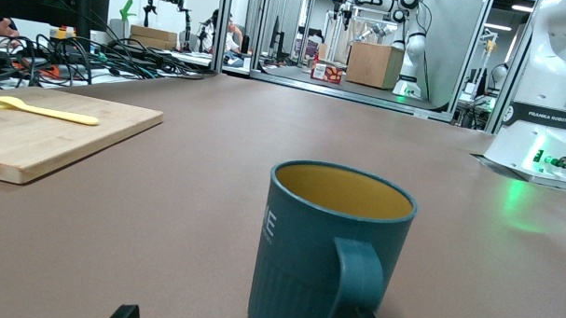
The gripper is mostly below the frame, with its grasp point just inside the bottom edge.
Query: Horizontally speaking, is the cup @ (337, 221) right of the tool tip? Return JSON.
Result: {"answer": true}
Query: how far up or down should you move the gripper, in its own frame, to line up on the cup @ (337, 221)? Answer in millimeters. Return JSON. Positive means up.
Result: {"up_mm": 43}
